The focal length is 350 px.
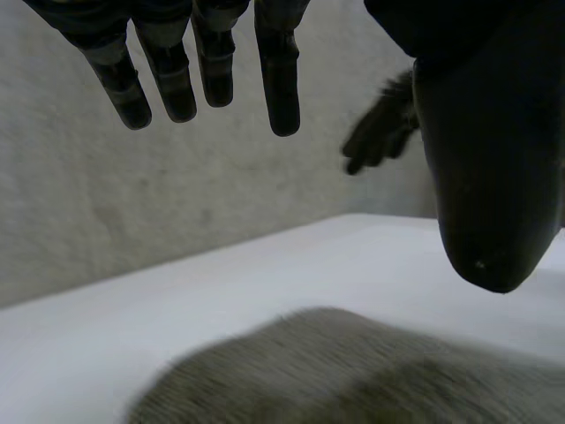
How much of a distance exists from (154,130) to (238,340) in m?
0.426

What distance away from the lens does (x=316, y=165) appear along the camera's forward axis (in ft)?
2.900

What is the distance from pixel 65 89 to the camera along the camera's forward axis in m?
0.515

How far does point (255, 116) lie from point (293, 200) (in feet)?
0.716

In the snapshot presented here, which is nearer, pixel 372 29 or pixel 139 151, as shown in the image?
pixel 139 151

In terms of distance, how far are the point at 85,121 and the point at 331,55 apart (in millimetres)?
619

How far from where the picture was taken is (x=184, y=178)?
2.135 feet

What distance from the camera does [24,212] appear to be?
1.618 ft

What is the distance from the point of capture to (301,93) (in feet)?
2.723

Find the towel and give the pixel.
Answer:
(353, 370)

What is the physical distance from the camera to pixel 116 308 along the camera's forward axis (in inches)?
17.48

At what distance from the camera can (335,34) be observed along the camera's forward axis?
89.4 cm

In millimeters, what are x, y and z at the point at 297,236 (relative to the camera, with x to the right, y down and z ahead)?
(32, 47, 761)

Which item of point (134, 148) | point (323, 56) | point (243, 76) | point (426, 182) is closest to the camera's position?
point (134, 148)

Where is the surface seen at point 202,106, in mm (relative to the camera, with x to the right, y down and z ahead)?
(-155, -208, 662)

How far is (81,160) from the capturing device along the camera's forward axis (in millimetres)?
536

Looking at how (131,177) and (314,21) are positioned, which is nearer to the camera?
(131,177)

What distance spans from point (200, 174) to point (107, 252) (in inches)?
8.58
